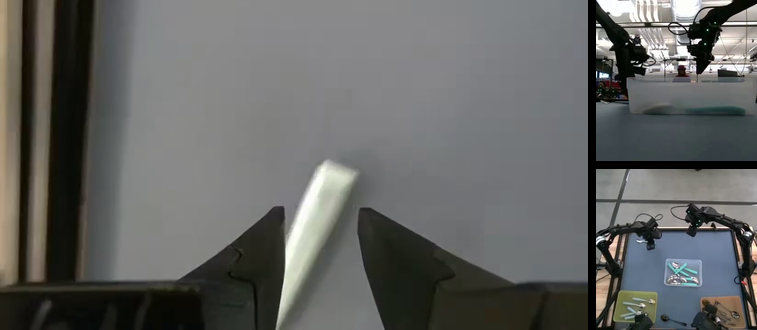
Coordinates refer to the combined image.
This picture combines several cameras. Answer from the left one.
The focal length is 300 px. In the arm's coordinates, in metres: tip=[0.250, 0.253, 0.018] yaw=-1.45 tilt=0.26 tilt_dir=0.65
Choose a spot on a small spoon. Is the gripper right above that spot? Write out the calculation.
Small spoon: at (312, 220)
Going straight down, the gripper lands at: (326, 207)
Gap right in the picture ≈ -0.006 m
Gap up in the picture ≈ -0.005 m
Picture right, in the arm's axes = (cos(yaw), sin(yaw)) = (cos(-1.45), sin(-1.45)) = (0.121, -0.993)
Picture up, in the arm's axes = (-sin(yaw), cos(yaw)) = (0.993, 0.121)
Move = gap right * picture right + gap up * picture up = -0.006 * (0.121, -0.993) + (-0.005) * (0.993, 0.121) = (-0.006, 0.005) m
Target = tip + move = (0.250, 0.253) + (-0.006, 0.005) = (0.244, 0.258) m
Distance to move = sqrt((-0.006)^2 + 0.005^2) = 0.008 m
Lined up (within 0.02 m)? 0.008 < 0.02, so yes
